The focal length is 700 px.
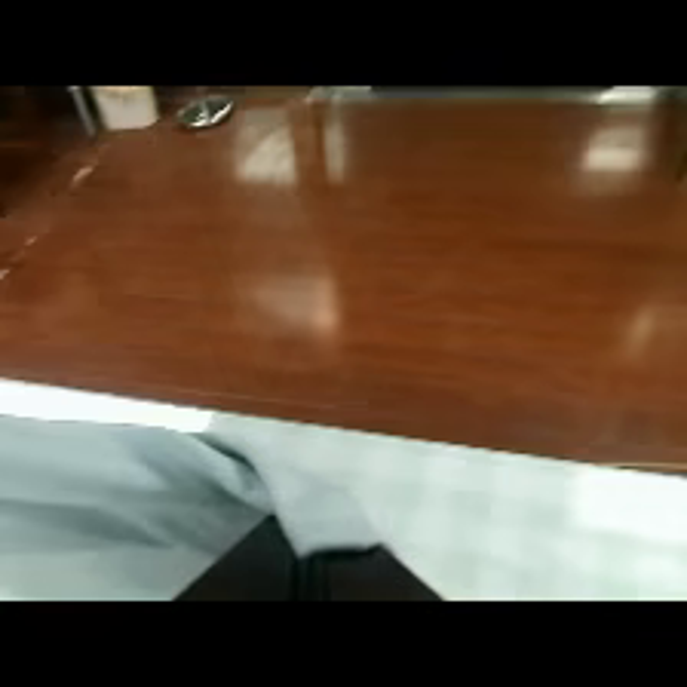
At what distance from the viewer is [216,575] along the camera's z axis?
0.14m

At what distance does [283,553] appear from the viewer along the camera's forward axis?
0.15 m

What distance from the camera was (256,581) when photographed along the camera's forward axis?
0.451 feet

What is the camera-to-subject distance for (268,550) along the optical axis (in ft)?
0.51

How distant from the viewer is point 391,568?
146 mm

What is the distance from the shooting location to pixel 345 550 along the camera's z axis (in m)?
0.16
